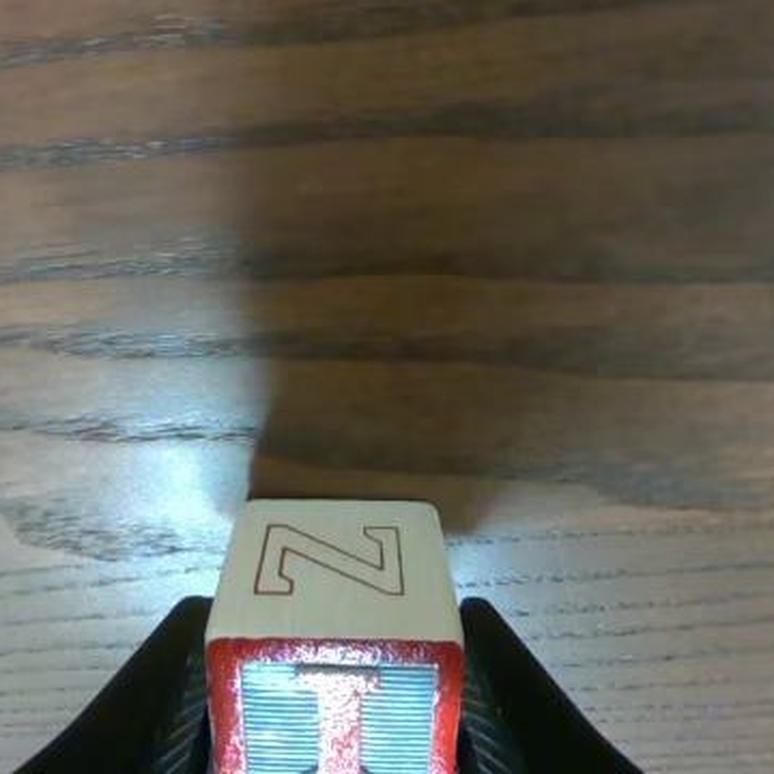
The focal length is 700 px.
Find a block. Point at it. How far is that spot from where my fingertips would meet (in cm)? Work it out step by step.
Where the fingertips would meet: pixel (321, 635), depth ≈ 9.5 cm
Block: pixel (334, 622), depth ≈ 8.2 cm
Ahead = object depth - fingertip depth = 8.2 - 9.5 = -1.3 cm
Right of the fingertips ≈ 0.2 cm
Down from the fingertips ≈ -0.6 cm
Total distance = sqrt(ahead^2 + right^2 + down^2) = sqrt((-1.3)^2 + 0.2^2 + (-0.6)^2) = 1.4 cm
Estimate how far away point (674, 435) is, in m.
0.100
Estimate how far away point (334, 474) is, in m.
0.106
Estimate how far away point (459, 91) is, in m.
0.086
